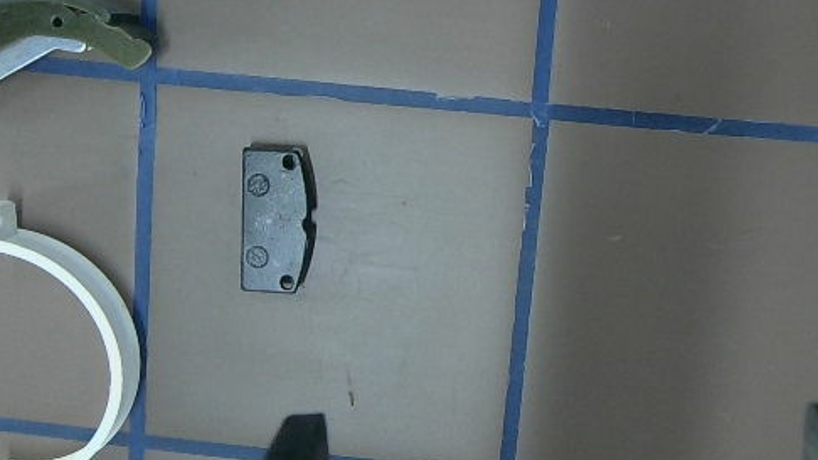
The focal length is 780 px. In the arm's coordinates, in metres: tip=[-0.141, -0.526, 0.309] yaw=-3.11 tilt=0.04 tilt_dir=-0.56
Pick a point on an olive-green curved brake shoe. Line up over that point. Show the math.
Olive-green curved brake shoe: pixel (7, 32)
Going straight down, the gripper lands at: (543, 194)
Error right in the picture ≈ -0.311 m
Error up in the picture ≈ 0.105 m
Picture right, in the arm's axes = (cos(yaw), sin(yaw)) = (cos(-3.11), sin(-3.11)) = (-1.000, -0.032)
Picture up, in the arm's axes = (-sin(yaw), cos(yaw)) = (0.032, -1.000)
Move = error right × picture right + error up × picture up = -0.311 × (-1.000, -0.032) + 0.105 × (0.032, -1.000) = (0.314, -0.095) m
New position = tip + move = (-0.141, -0.526) + (0.314, -0.095) = (0.173, -0.621) m
Length of the move = √(0.314² + (-0.095)²) = 0.328 m
Lined up before moving (within 0.02 m)? 0.328 ≥ 0.02, so no
